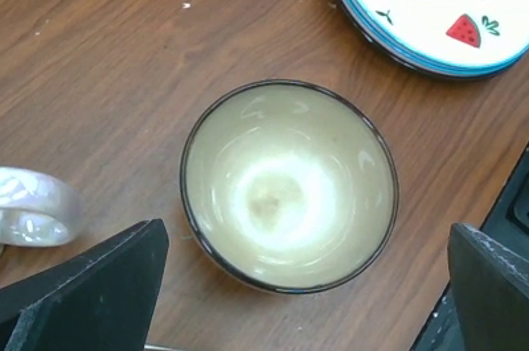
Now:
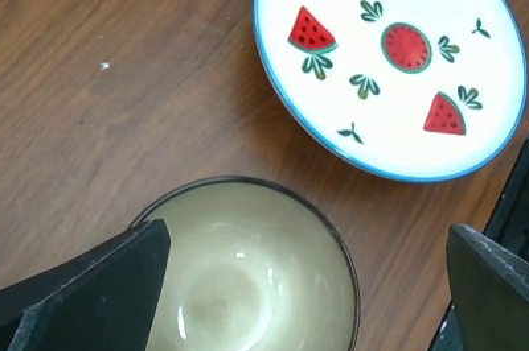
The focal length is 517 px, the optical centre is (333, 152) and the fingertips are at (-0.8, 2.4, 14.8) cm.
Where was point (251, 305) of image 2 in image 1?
[300, 204]
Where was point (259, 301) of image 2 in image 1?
[307, 201]
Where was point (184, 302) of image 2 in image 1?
[243, 197]
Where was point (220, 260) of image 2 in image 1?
[273, 163]
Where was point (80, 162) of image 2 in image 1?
[162, 78]
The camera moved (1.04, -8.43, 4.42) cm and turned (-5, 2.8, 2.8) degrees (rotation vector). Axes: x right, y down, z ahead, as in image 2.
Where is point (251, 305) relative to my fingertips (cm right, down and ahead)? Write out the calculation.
In image 1: (300, 204)
Lens distortion: small
Corrected for the turn = (300, 204) rotated by (5, -2.8, -2.8) degrees = (276, 161)
Parallax in y = 161 - 305 = -144 px
Pixels from centre = 161 - 152 = 9 px
Depth = (focal length * move down - pixels from centre * move ahead) / parallax = (517 * (-8.43) - 9 * 4.42) / (-144) = (-4358.31 - 39.78) / (-144) = -4398.09 / (-144) = 30.5 cm
Right of the camera = (x - centre x) * depth / focal length = (251 - 333) * 30.5 / 517 = -4.8 cm
Down from the camera = (y - centre y) * depth / focal length = (305 - 152) * 30.5 / 517 = 9.0 cm
From the fingertips = (right, down, depth) - fingertips = (-4.8, 9.0, 30.5) - (-0.8, 2.4, 14.8) = (-4.0, 6.6, 15.7) cm
Would the fingertips close on that exact spot? no
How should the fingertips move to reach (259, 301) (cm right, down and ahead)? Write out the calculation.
In image 1: (307, 201)
Lens distortion: small
Corrected for the turn = (307, 201) rotated by (5, -2.8, -2.8) degrees = (283, 158)
Parallax in y = 158 - 301 = -143 px
Pixels from centre = 158 - 152 = 6 px
Depth = (focal length * move down - pixels from centre * move ahead) / parallax = (517 * (-8.43) - 6 * 4.42) / (-143) = (-4358.31 - 26.52) / (-143) = -4384.83 / (-143) = 30.7 cm
Right of the camera = (x - centre x) * depth / focal length = (259 - 333) * 30.7 / 517 = -4.4 cm
Down from the camera = (y - centre y) * depth / focal length = (301 - 152) * 30.7 / 517 = 8.8 cm
From the fingertips = (right, down, depth) - fingertips = (-4.4, 8.8, 30.7) - (-0.8, 2.4, 14.8) = (-3.6, 6.4, 15.9) cm
Would the fingertips close on that exact spot? no
